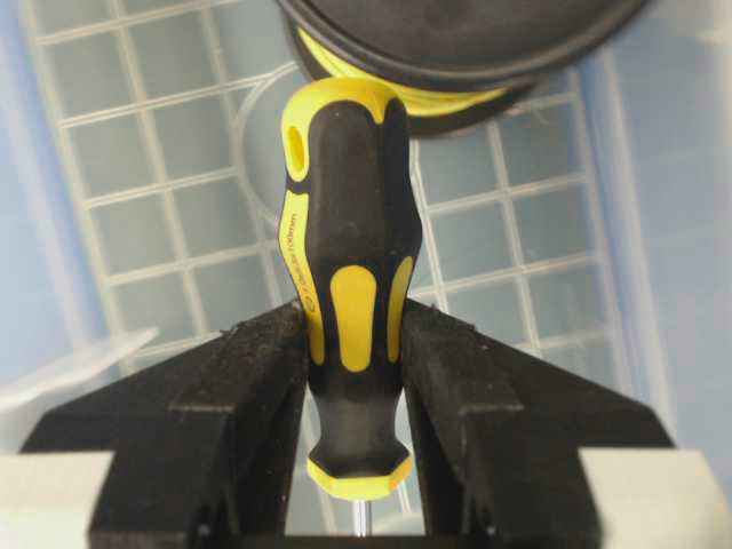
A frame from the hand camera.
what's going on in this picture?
a gripper with black fingers is holding a black and yellow screwdriver over a clear plastic bin with a grid-patterned bottom, with a black spool of something yellow nearby.

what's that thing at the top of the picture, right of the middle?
it's a black spool with something yellow wound on it.

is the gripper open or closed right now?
it's closed around something it's holding.

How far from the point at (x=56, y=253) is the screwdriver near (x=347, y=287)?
147 millimeters

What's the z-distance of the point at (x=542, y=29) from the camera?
129 millimeters

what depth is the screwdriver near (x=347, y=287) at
121 millimeters

